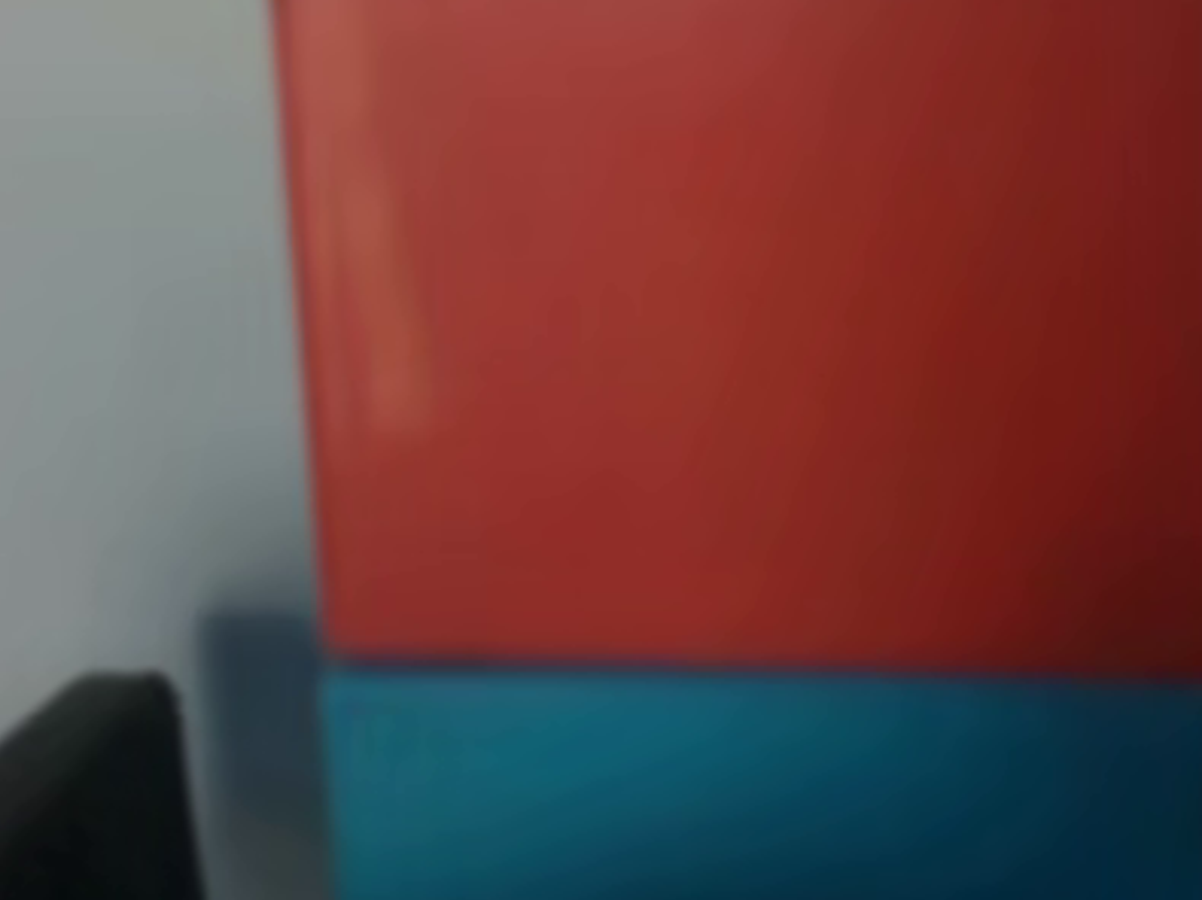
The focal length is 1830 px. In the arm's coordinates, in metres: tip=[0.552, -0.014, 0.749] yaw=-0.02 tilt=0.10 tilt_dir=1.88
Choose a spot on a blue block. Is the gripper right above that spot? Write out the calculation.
Blue block: at (774, 843)
Spot straight below the gripper: (746, 758)
Offset right in the picture ≈ 0.001 m
Offset up in the picture ≈ 0.009 m (measured in the arm's xy plane; from this camera angle, the point appears below the landing spot)
Picture right, in the arm's axes = (cos(yaw), sin(yaw)) = (cos(-0.02), sin(-0.02)) = (1.000, -0.020)
Picture up, in the arm's axes = (-sin(yaw), cos(yaw)) = (0.020, 1.000)
Move = offset right × picture right + offset up × picture up = 0.001 × (1.000, -0.020) + 0.009 × (0.020, 1.000) = (0.001, 0.009) m
New position = tip + move = (0.552, -0.014) + (0.001, 0.009) = (0.553, -0.005) m
Length of the move = √(0.001² + 0.009²) = 0.009 m
Lined up (within 0.02 m)? 0.009 < 0.02, so yes
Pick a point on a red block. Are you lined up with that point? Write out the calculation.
Red block: at (774, 183)
Spot straight below the gripper: (746, 758)
Offset right in the picture ≈ 0.000 m
Offset up in the picture ≈ 0.044 m
Picture right, in the arm's axes = (cos(yaw), sin(yaw)) = (cos(-0.02), sin(-0.02)) = (1.000, -0.020)
Picture up, in the arm's axes = (-sin(yaw), cos(yaw)) = (0.020, 1.000)
Move = offset right × picture right + offset up × picture up = 0.000 × (1.000, -0.020) + 0.044 × (0.020, 1.000) = (0.001, 0.044) m
New position = tip + move = (0.552, -0.014) + (0.001, 0.044) = (0.553, 0.030) m
Length of the move = √(0.001² + 0.044²) = 0.044 m
Lined up (within 0.02 m)? 0.044 ≥ 0.02, so no
